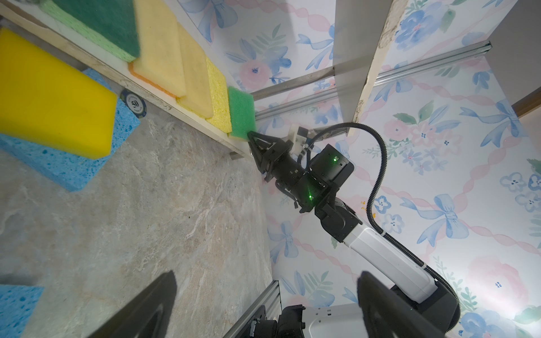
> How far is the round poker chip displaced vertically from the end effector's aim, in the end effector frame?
up: 4.8 centimeters
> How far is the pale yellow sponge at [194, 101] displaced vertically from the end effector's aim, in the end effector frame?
up: 5.0 centimeters
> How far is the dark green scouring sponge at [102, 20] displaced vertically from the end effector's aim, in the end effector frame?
up: 12.7 centimeters
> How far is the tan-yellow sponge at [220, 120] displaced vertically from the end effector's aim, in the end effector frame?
up: 0.7 centimeters
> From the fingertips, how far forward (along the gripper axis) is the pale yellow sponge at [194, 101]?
24.4 centimeters
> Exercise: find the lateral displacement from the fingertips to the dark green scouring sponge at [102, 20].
left: 14.6 centimeters
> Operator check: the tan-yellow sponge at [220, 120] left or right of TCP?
left
